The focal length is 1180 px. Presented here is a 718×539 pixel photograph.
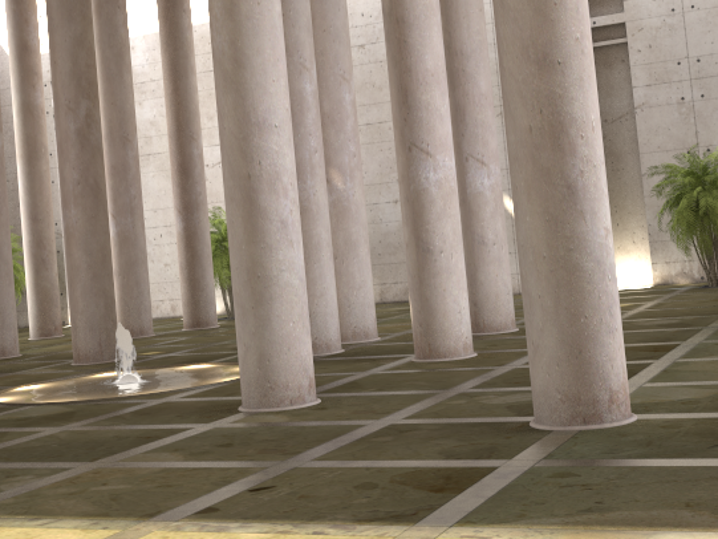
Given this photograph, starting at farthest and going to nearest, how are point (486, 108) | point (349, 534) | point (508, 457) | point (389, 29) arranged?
point (486, 108) → point (389, 29) → point (508, 457) → point (349, 534)

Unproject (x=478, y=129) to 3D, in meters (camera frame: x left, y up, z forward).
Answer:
(-1.94, 2.28, 19.03)

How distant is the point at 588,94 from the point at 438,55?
6.36m

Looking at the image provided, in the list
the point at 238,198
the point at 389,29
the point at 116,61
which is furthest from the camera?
the point at 116,61

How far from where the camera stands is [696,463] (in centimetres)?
792

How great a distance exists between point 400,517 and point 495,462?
5.15 ft

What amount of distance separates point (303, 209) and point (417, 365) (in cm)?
378

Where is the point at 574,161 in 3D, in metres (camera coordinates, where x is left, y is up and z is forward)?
(-1.75, 0.88, 9.57)

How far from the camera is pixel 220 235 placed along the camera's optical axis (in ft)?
100.0

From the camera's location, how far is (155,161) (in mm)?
33759

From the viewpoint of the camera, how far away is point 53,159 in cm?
3532

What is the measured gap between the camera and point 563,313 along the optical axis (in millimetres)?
9618

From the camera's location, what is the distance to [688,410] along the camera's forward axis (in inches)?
395

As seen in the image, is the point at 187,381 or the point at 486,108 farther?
the point at 486,108

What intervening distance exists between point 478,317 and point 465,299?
331 centimetres

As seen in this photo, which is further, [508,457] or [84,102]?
[84,102]

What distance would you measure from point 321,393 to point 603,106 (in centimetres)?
1719

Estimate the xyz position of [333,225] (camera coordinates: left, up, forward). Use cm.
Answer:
(43, 75, 1979)

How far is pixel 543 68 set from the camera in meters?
9.56

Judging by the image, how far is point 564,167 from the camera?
9.57 meters

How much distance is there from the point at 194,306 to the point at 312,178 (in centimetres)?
1006

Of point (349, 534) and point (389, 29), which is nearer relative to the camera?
point (349, 534)

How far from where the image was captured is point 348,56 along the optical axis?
19888 millimetres
